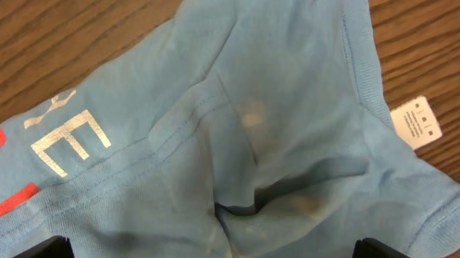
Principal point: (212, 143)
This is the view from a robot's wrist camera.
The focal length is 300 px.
Query: camera frame (x right, y down, z forward): where is the white label relative to the fingertip point, in centimetres?
Result: (11.5, -5.0, 7.5)
